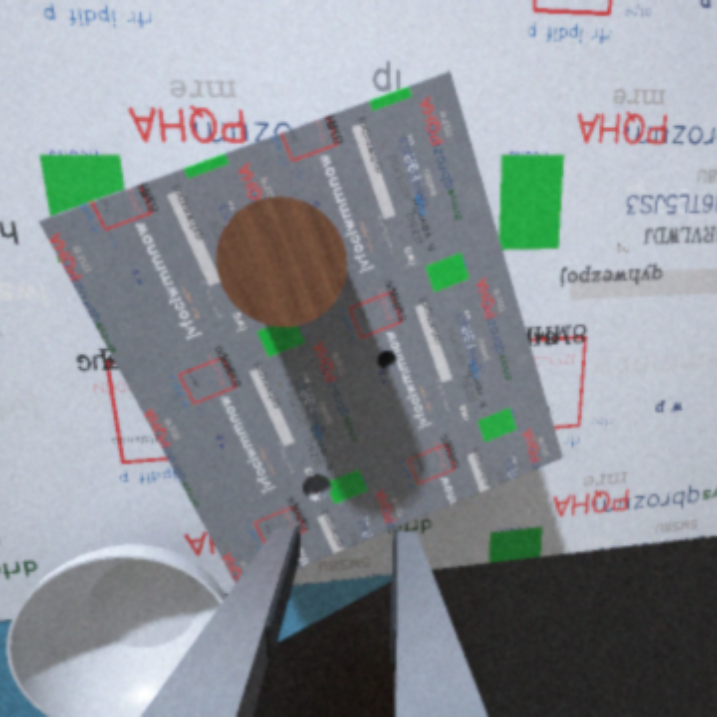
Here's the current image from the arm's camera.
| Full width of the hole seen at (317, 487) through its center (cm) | 1.3 centimeters |
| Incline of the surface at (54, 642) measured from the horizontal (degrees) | 48° |
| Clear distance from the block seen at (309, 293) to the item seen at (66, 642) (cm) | 2.8 centimeters |
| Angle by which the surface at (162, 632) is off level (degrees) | 1° |
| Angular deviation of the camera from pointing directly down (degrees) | 15° |
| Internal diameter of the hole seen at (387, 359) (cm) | 0.9 centimeters |
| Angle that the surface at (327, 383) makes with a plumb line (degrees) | 90° |
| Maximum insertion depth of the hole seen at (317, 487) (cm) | 0.8 centimeters |
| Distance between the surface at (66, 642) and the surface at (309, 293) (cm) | 27.1 centimeters |
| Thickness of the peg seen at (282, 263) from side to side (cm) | 3.9 centimeters |
